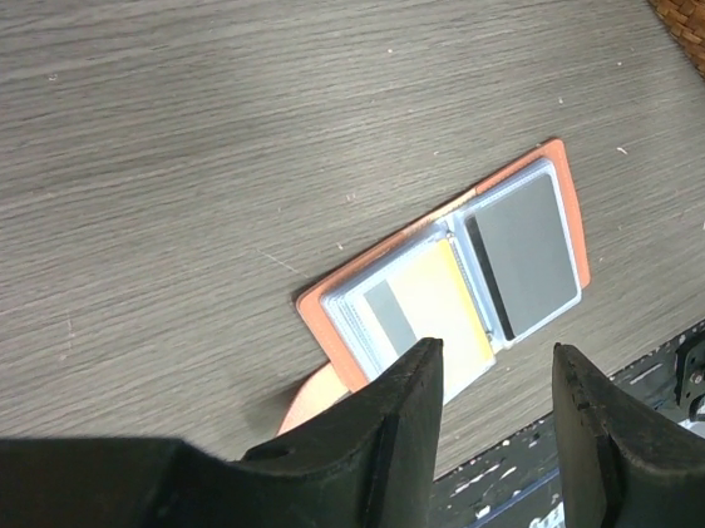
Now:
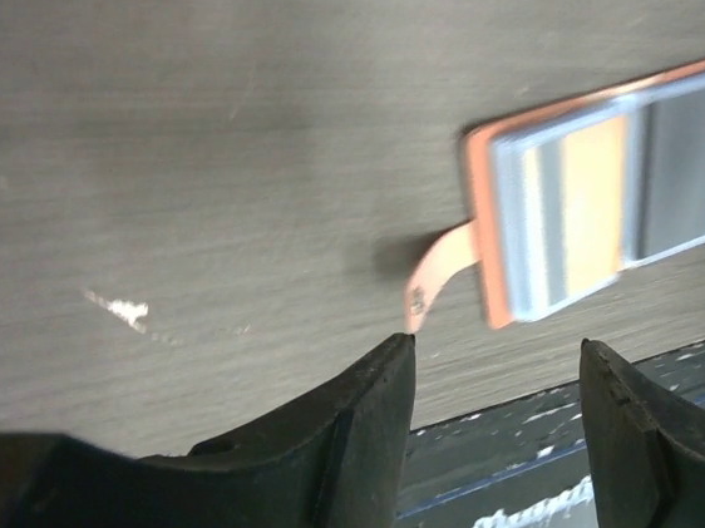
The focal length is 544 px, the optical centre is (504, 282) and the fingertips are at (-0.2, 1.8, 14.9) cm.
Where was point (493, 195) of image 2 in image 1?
[341, 337]
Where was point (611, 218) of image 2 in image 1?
[468, 318]
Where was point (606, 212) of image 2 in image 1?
[460, 316]
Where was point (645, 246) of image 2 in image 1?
[511, 328]
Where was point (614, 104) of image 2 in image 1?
[436, 228]
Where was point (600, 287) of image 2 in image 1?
[483, 372]
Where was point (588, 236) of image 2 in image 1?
[451, 339]
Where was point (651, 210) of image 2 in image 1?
[503, 299]
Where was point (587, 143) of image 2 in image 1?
[420, 268]
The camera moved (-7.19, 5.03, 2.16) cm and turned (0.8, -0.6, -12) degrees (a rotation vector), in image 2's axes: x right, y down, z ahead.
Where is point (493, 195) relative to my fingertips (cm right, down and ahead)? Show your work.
Same point in image 1: (341, 337)
Lens distortion: small
With the camera's turn undone = (341, 337) rotated by (-0.8, 0.6, 12) degrees = (338, 310)
Shift in x = 338 − 493 = -155 px
Pixels from centre = 338 − 504 = -166 px
Depth = (focal length × move right − pixels from centre × move ahead) ÷ shift = (544 × (-7.19) − (-166) × 2.16) ÷ (-155) = (-3911.36 − (-358.56)) ÷ (-155) = -3552.8 ÷ (-155) = 22.9 cm
Right of the camera = (x − centre x) × depth ÷ focal length = (493 − 504) × 22.9 ÷ 544 = -0.5 cm
Down from the camera = (y − centre y) × depth ÷ focal length = (195 − 282) × 22.9 ÷ 544 = -3.7 cm
Offset = (right, down, depth) − fingertips = (-0.5, -3.7, 22.9) − (-0.2, 1.8, 14.9) = (-0.3, -5.5, 8.0) cm
Between the fingers? no
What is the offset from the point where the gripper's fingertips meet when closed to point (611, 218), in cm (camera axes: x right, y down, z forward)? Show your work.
Same point in image 1: (468, 318)
Lens distortion: small
With the camera's turn undone = (468, 318) rotated by (-0.8, 0.6, 12) degrees = (466, 318)
Shift in x = 466 − 611 = -145 px
Pixels from centre = 466 − 504 = -38 px
Depth = (focal length × move right − pixels from centre × move ahead) ÷ shift = (544 × (-7.19) − (-38) × 2.16) ÷ (-145) = (-3911.36 − (-82.08)) ÷ (-145) = -3829.28 ÷ (-145) = 26.4 cm
Right of the camera = (x − centre x) × depth ÷ focal length = (611 − 504) × 26.4 ÷ 544 = 5.2 cm
Down from the camera = (y − centre y) × depth ÷ focal length = (218 − 282) × 26.4 ÷ 544 = -3.1 cm
Offset = (right, down, depth) − fingertips = (5.2, -3.1, 26.4) − (-0.2, 1.8, 14.9) = (5.4, -4.9, 11.5) cm
Between the fingers? no
